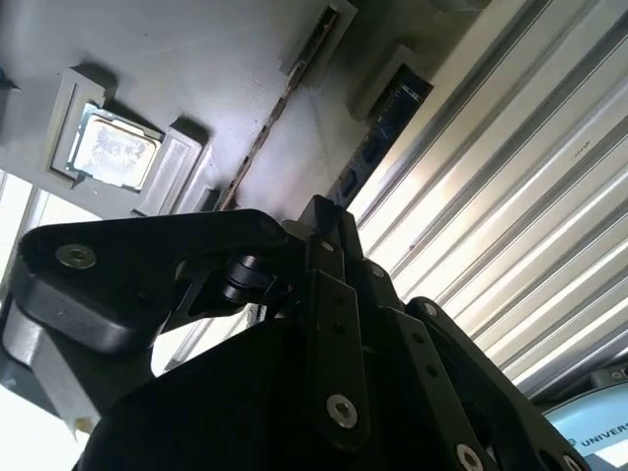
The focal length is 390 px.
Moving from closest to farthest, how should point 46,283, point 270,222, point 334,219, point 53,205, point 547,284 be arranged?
point 46,283 < point 270,222 < point 334,219 < point 53,205 < point 547,284

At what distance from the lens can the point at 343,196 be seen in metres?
0.157

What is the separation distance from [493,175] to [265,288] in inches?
5.95

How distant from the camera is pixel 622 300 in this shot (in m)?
0.251

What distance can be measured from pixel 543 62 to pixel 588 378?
0.231 meters

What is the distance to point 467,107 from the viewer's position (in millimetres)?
190

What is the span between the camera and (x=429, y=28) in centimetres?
17.1

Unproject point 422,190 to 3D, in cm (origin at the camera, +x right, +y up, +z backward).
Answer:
(5.9, 2.5, -21.3)

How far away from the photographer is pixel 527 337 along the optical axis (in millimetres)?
266

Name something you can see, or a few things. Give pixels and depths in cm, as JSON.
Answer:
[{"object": "ram", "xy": [279, 108], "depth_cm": 17.9}]

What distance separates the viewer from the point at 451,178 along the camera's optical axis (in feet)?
0.686

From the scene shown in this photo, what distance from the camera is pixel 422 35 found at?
172 mm

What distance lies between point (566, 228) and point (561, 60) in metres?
0.094

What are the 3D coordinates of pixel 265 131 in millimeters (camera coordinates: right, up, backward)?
(-23, 50, -187)

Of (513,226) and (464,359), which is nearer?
(464,359)

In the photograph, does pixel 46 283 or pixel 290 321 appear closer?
pixel 46 283

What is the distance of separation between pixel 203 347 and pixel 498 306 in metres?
0.201

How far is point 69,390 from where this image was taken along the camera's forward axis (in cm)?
6.3
